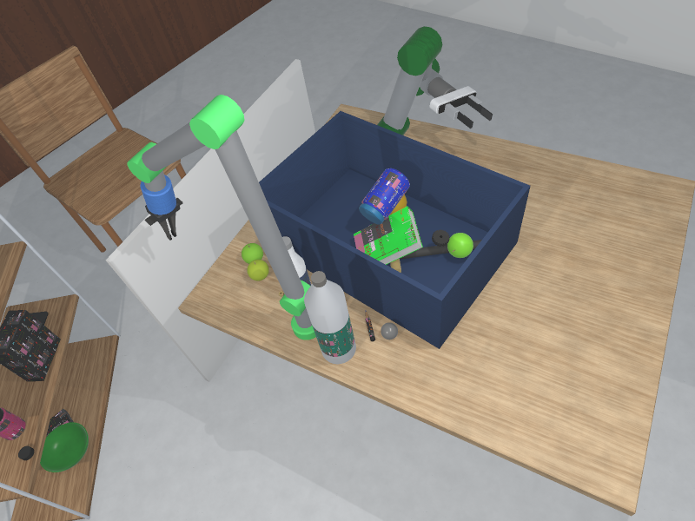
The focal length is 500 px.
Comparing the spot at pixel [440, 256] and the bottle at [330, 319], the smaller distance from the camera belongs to the bottle at [330, 319].
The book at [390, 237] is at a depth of 1.35m.
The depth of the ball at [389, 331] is 1.23m.
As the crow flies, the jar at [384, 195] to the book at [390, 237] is 0.11m.
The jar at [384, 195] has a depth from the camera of 1.34m.
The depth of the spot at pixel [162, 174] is 1.11m.
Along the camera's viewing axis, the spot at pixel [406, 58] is 1.32m out.
